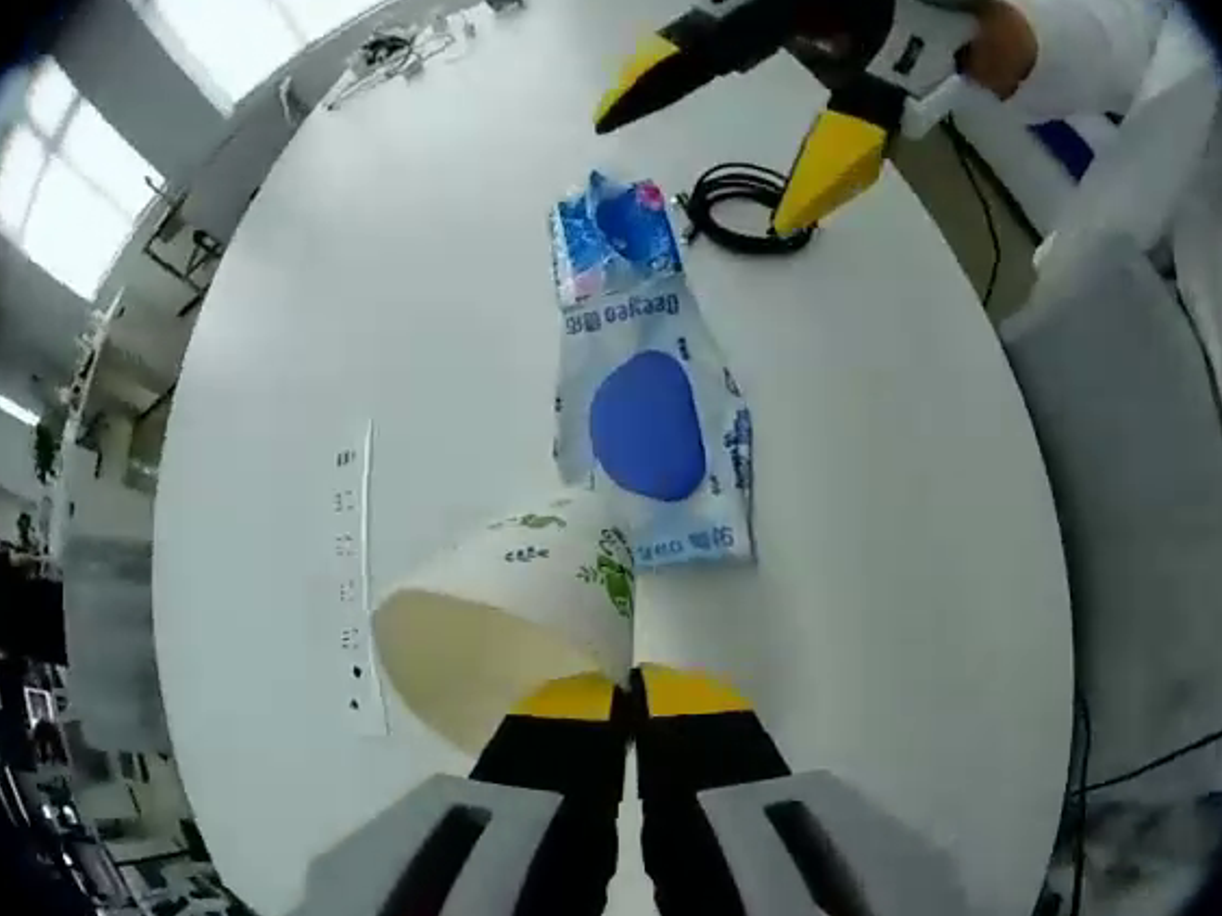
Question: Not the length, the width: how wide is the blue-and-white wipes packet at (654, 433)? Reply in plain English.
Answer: Best guess: 12.3 centimeters.

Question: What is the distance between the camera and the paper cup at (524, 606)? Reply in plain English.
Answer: Approximately 9.5 centimeters.

